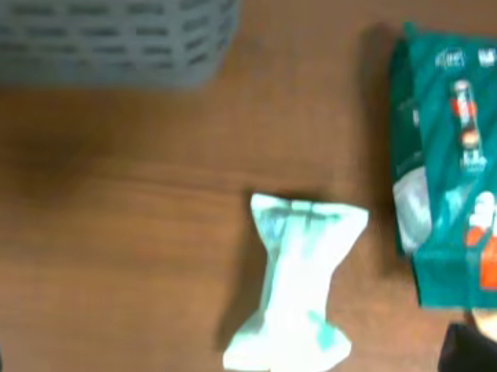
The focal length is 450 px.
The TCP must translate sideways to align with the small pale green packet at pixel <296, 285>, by 2.0 in to the right.
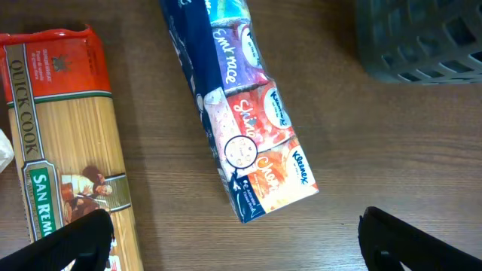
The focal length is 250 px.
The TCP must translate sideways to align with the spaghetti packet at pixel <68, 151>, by 5.8 in to the left.
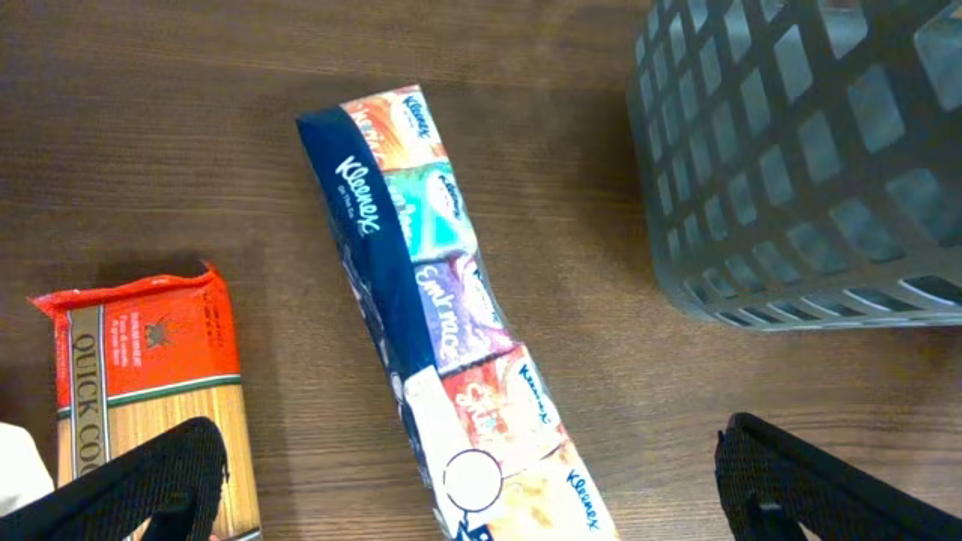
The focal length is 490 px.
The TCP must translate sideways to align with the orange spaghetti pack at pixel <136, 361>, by 6.7 in to the left.
